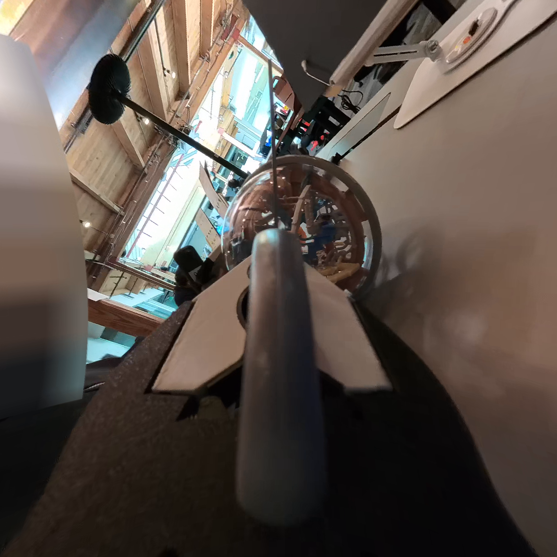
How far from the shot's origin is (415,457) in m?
0.048

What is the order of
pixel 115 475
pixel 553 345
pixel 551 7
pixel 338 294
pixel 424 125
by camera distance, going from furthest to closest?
1. pixel 424 125
2. pixel 551 7
3. pixel 553 345
4. pixel 338 294
5. pixel 115 475

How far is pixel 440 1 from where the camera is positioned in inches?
54.25

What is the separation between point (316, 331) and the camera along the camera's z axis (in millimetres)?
82

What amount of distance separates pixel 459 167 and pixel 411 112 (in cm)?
20.7

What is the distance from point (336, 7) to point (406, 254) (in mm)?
349

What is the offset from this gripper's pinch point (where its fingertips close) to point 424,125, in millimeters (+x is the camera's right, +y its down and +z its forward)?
(220, -216, 200)

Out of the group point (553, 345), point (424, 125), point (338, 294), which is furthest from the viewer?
point (424, 125)

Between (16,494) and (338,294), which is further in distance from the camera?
(16,494)

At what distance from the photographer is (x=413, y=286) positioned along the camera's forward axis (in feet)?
0.793

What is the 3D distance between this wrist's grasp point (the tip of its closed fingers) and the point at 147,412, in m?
0.111

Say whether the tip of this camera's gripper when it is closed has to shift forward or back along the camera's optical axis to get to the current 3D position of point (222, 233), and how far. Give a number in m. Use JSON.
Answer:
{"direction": "forward", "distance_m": 0.158}

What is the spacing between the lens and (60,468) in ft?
0.164

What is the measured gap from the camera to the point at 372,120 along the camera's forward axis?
548 millimetres

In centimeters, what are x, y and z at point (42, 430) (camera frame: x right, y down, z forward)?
(-19.2, 12.3, 19.0)

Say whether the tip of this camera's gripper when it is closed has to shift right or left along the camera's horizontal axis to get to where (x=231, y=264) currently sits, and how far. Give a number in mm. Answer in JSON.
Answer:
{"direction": "left", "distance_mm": 61}

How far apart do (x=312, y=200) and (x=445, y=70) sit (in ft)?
1.076

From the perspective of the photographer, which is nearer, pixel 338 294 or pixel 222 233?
pixel 338 294

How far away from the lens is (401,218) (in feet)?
1.006

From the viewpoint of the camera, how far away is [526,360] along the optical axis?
0.144 m

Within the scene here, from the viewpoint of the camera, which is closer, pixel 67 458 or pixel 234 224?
pixel 67 458

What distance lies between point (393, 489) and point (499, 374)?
0.166 meters

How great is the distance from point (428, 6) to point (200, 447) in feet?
7.643

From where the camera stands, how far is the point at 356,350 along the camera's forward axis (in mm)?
75

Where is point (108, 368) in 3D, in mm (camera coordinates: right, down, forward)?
(-252, 133, 346)

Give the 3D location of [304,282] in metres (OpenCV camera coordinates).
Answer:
(0.008, 0.001, 0.071)

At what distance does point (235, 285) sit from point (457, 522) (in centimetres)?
9.0
